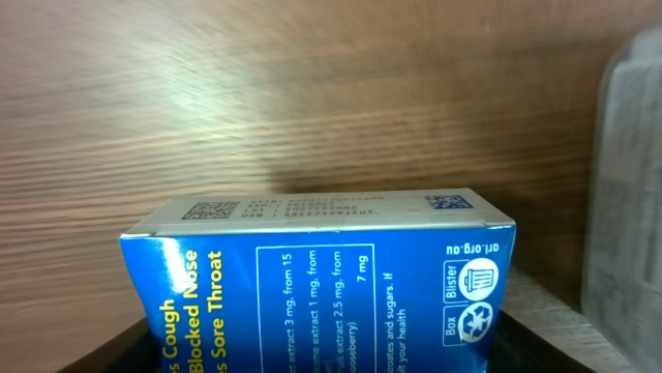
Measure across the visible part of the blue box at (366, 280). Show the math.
Physical size ≈ 7.9 cm
Edges: (132, 280), (505, 280)
Size in the image = 505 - 132 = 373 px
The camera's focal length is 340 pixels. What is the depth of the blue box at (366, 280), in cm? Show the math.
Depth = focal length * physical size / size in the image = 340 * 7.9 / 373 = 7.2 cm
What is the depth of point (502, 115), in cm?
12.1
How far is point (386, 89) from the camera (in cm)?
12.2
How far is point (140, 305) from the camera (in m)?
0.152
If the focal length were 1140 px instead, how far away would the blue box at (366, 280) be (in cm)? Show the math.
Depth = focal length * physical size / size in the image = 1140 * 7.9 / 373 = 24.1 cm
